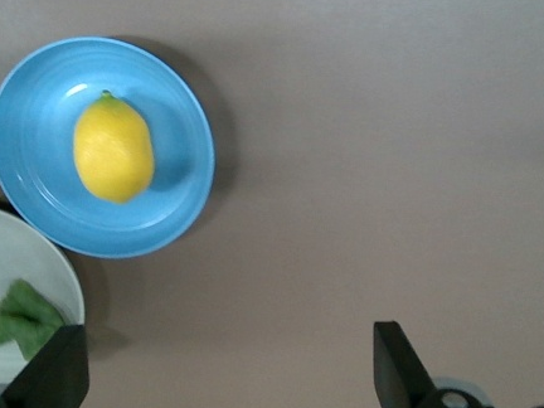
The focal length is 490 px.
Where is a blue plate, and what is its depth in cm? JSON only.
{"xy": [43, 96], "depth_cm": 41.7}
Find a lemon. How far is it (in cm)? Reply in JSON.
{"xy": [113, 155], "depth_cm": 37.4}
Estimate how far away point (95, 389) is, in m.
0.516
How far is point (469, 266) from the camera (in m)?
0.446
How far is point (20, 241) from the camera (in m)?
0.458
